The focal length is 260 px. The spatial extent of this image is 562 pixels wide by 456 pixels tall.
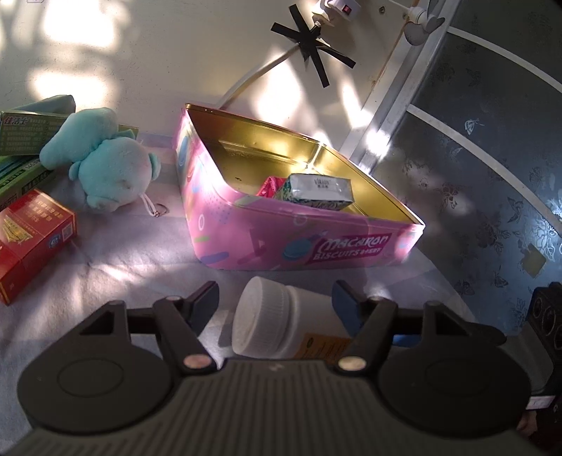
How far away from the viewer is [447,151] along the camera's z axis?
499 millimetres

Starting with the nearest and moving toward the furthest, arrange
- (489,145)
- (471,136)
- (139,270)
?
(139,270)
(489,145)
(471,136)

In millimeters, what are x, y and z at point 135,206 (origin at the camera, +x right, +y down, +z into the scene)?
(-134, -19, 226)

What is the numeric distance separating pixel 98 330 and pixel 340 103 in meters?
0.645

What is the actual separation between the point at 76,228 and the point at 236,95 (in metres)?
0.382

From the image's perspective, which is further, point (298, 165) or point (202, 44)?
point (298, 165)

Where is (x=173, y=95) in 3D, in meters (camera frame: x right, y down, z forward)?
(-0.171, -0.221, 0.382)

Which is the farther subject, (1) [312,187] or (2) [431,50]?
(2) [431,50]

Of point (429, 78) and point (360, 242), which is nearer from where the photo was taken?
point (360, 242)

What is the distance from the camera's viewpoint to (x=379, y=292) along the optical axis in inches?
10.97

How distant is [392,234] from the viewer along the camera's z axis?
0.286 metres

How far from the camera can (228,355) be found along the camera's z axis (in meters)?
0.151

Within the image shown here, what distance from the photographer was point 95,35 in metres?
0.239

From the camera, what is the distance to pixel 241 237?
194mm

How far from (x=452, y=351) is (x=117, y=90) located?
47.6 cm

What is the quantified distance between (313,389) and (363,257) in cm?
25.7

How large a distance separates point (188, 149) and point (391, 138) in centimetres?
55.2

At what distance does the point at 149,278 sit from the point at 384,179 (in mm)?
627

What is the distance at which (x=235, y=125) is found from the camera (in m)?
0.444

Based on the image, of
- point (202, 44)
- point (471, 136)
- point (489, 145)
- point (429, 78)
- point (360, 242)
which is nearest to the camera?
point (360, 242)

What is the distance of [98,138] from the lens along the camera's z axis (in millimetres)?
181

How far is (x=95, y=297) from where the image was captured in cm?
13.7

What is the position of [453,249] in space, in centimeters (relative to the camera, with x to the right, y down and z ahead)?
(41.1, 5.6, 49.6)
